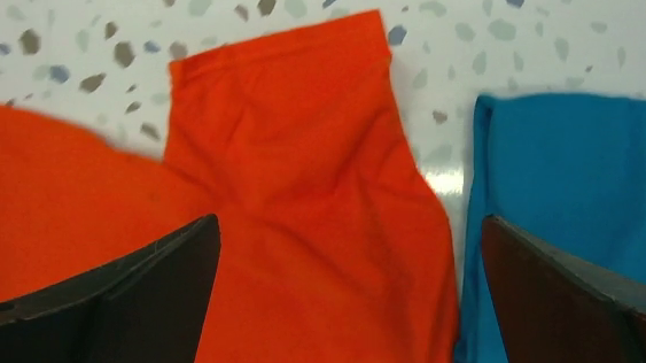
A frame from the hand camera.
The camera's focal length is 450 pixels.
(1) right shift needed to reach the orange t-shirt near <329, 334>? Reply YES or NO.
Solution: NO
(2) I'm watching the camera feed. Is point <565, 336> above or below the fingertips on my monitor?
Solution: below
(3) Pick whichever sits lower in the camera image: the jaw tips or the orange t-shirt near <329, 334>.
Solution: the orange t-shirt near <329, 334>
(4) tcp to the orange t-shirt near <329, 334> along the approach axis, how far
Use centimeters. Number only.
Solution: 2.9
